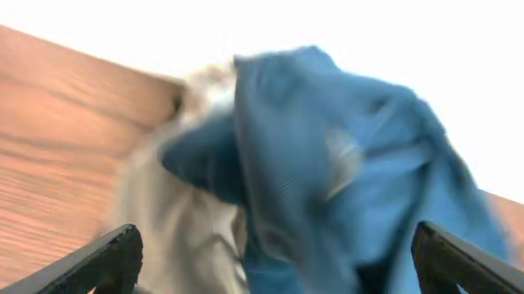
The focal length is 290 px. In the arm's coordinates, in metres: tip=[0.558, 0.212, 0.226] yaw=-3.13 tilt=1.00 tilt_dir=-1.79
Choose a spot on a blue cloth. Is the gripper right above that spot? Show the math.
Blue cloth: pixel (353, 262)
Going straight down, the gripper lands at: (191, 274)
Gap right in the image ~ 0.063 m
Gap up in the image ~ -0.002 m
Image right, in the arm's axes = (cos(yaw), sin(yaw)) = (cos(-3.13), sin(-3.13)) = (-1.000, -0.012)
Image up, in the arm's axes = (-sin(yaw), cos(yaw)) = (0.012, -1.000)
Move = gap right * image right + gap up * image up = 0.063 * (-1.000, -0.012) + (-0.002) * (0.012, -1.000) = (-0.063, 0.001) m
Goal = tip + move = (0.558, 0.212) + (-0.063, 0.001) = (0.495, 0.213) m
Distance to move = sqrt((-0.063)**2 + 0.001**2) = 0.063 m
Lined up (within 0.02 m)? 0.063 >= 0.02, so no
